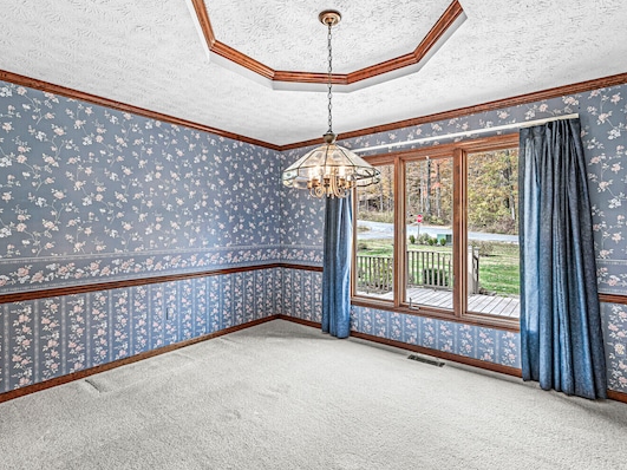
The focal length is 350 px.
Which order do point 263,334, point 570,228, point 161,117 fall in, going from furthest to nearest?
point 263,334
point 161,117
point 570,228

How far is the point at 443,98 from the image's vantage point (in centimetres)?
327

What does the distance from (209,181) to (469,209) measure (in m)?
2.95

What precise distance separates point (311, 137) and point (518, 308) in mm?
3099

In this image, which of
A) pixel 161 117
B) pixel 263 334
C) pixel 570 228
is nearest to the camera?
pixel 570 228

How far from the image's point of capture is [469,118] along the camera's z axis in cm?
353

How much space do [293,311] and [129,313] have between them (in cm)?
221

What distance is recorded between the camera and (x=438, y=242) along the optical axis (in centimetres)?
390

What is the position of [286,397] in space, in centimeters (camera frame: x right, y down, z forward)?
(-22, 131, 284)

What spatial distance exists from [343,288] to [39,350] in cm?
303

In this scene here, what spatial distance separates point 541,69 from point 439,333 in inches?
100

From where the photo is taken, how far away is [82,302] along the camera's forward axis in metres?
3.15

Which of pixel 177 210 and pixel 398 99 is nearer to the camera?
pixel 398 99

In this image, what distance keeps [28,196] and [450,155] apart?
393 cm

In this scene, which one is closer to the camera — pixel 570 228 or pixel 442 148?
pixel 570 228

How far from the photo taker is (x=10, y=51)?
7.82 feet

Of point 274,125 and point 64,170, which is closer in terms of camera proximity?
point 64,170

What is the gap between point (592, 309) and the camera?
113 inches

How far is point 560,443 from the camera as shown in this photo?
7.48ft

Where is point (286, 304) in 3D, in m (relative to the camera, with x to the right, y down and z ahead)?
(-0.40, 1.01, 5.13)

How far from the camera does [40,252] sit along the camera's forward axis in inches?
115

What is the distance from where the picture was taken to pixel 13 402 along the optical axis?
8.85 ft

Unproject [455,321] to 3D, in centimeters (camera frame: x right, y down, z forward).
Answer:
(145, 89, 364)
